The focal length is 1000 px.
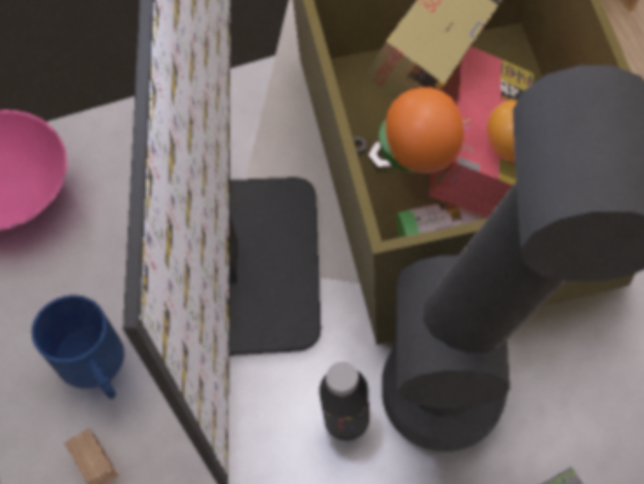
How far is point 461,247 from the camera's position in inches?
36.89

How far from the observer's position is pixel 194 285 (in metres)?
0.784

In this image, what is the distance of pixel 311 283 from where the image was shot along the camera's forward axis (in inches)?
44.56

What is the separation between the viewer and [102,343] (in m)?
1.044

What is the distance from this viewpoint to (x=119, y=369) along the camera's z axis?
1.108 metres

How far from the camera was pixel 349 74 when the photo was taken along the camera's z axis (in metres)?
1.273

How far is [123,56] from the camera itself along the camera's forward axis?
5.439ft

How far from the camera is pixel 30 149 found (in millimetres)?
1236
